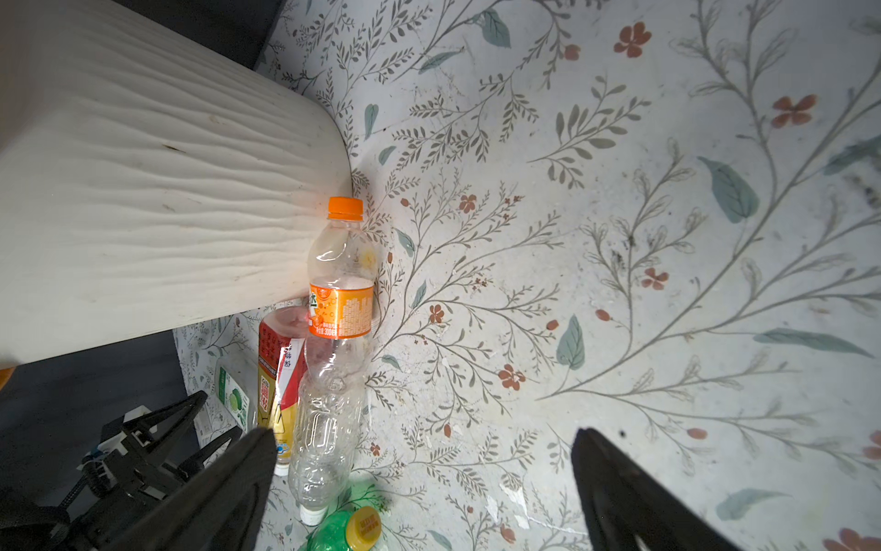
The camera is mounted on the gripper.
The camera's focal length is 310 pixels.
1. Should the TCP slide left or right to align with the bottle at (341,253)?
left
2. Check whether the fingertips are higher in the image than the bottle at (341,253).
Nope.
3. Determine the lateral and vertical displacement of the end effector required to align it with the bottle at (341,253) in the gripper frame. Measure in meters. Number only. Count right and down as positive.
[-0.070, 0.022]
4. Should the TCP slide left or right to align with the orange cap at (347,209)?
left
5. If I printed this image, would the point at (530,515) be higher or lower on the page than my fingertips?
Lower.
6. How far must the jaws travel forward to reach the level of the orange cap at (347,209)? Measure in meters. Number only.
0.197
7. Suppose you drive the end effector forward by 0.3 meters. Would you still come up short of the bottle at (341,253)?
Nope.
